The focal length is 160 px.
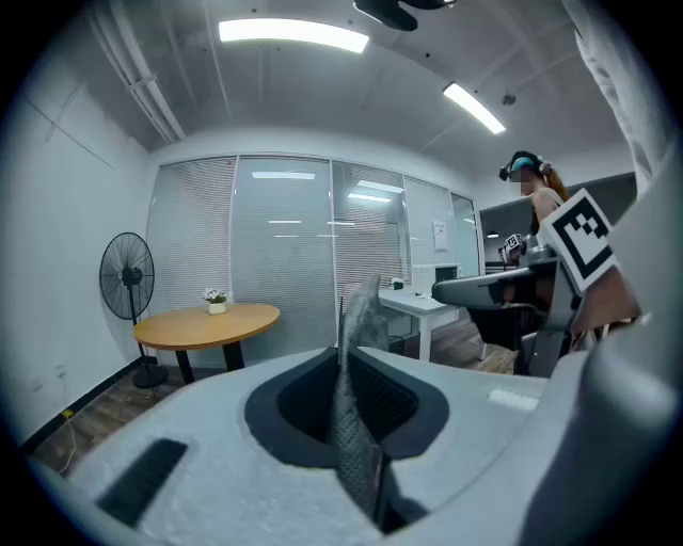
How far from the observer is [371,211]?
1959 mm

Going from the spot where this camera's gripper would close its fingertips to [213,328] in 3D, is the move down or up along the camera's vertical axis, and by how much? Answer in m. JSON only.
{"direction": "down", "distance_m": 0.263}

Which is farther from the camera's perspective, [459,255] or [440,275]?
[459,255]

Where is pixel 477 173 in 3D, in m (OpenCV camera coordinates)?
(3.137, -2.231, 2.731)

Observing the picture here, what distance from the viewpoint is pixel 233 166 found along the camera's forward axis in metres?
1.418

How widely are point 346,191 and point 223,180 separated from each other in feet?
4.649

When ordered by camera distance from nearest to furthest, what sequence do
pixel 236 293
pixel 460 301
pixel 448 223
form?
pixel 460 301, pixel 236 293, pixel 448 223

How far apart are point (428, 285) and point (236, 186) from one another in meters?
2.158

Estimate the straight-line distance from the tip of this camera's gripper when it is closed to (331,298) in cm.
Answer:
170.7

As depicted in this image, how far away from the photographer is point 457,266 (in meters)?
1.336

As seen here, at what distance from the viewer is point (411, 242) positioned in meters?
2.156

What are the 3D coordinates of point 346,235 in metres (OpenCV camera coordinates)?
(0.053, -0.401, 1.845)

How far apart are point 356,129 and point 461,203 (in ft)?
7.829

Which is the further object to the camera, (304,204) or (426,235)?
(426,235)

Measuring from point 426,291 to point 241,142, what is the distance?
256.6 cm

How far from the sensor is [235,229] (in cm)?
146.1

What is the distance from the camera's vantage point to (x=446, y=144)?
247.2 cm

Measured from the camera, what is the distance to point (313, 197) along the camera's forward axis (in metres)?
1.718

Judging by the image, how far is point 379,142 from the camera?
1992 millimetres

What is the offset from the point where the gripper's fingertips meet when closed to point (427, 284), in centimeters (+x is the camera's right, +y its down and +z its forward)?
(73.7, 7.4, 119.3)

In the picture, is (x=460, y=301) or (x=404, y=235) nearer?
(x=460, y=301)

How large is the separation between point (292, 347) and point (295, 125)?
2.723m

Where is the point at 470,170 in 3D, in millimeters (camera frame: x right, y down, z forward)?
(2964, -2305, 2783)

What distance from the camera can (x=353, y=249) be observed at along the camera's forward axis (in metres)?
1.875

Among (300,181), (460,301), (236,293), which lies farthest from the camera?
(300,181)

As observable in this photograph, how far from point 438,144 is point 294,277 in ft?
11.749

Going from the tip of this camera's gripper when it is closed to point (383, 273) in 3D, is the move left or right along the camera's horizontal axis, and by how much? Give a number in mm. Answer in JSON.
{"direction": "right", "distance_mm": 525}
